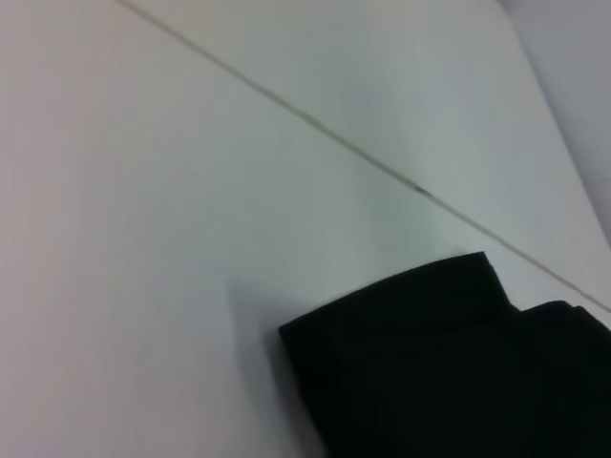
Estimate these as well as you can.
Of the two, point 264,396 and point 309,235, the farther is point 309,235.
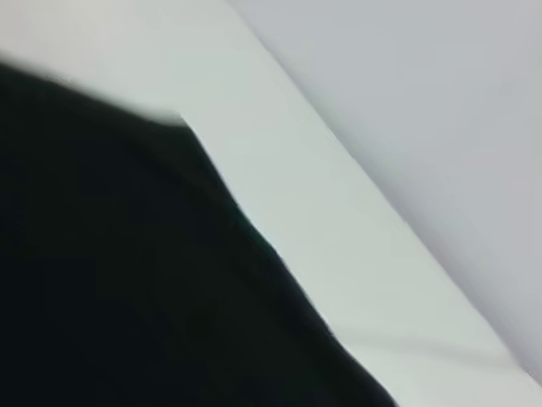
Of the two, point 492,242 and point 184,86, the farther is point 492,242.
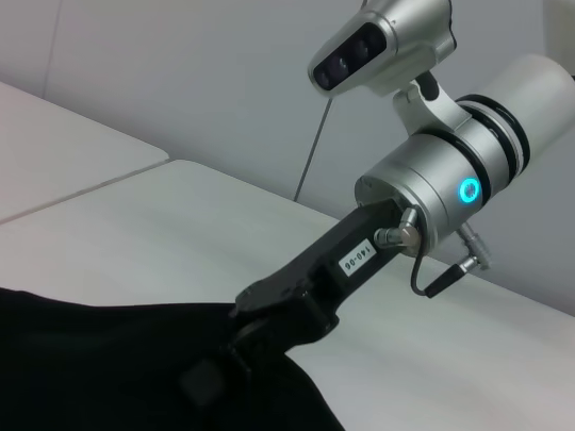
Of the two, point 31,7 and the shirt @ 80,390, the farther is point 31,7.
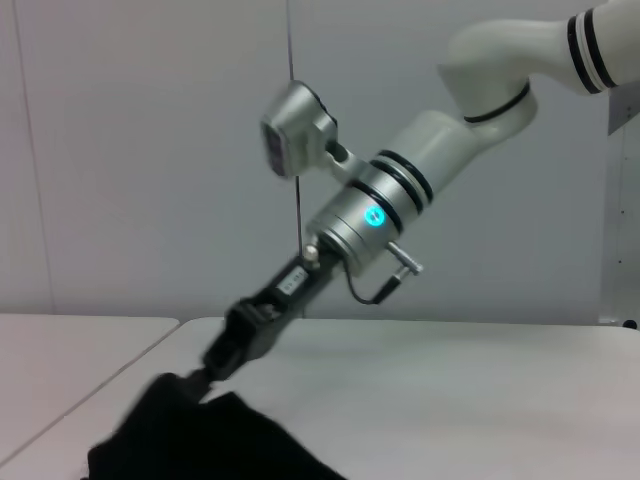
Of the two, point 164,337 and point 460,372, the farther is point 164,337.
